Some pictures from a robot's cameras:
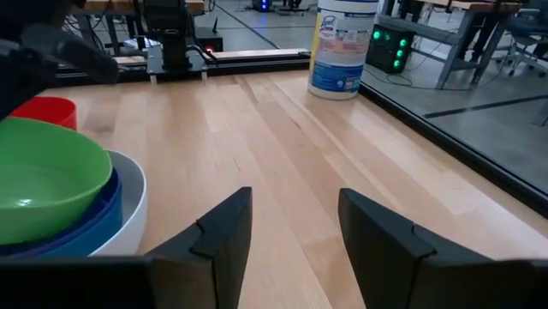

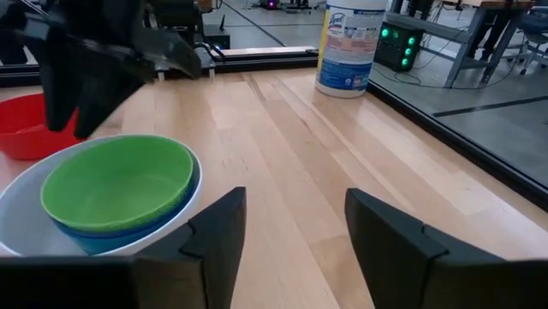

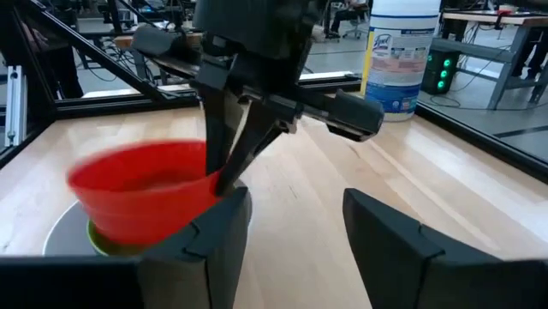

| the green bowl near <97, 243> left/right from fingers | Left: 13.4 centimeters. |
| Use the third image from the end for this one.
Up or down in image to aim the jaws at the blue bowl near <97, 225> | Down. |
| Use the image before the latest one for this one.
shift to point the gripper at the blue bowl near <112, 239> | Left: 13.3 centimeters, down: 7.8 centimeters. |
